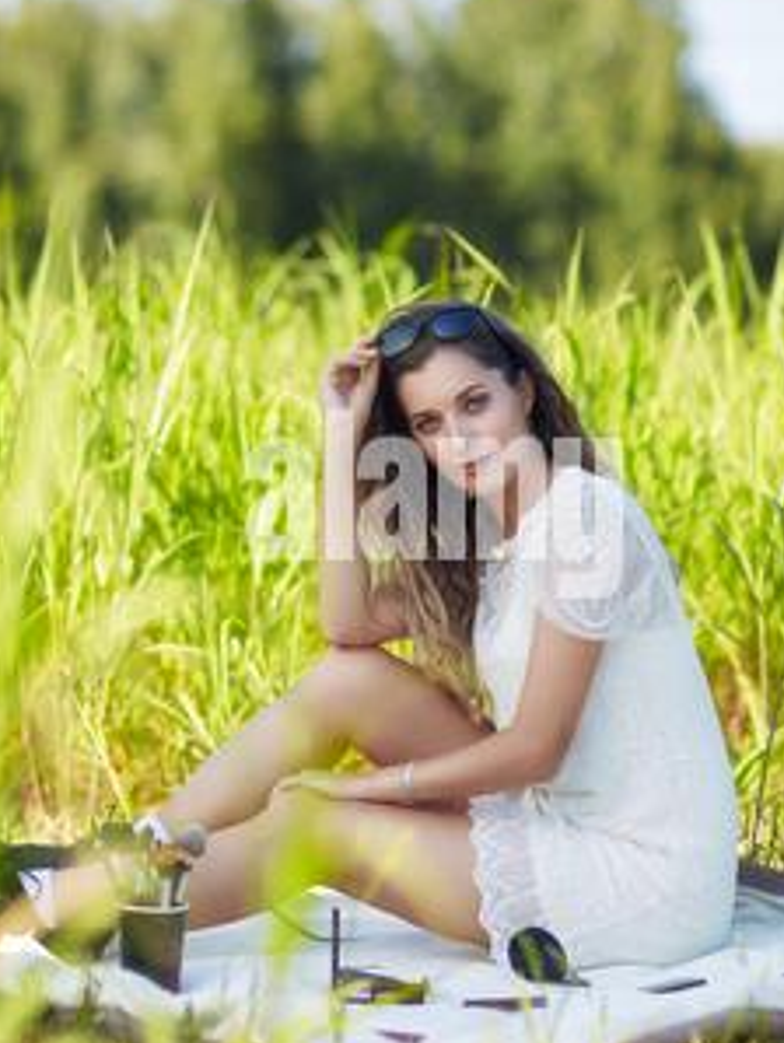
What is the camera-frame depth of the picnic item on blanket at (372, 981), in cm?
254.6
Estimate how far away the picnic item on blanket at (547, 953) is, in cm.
258.0
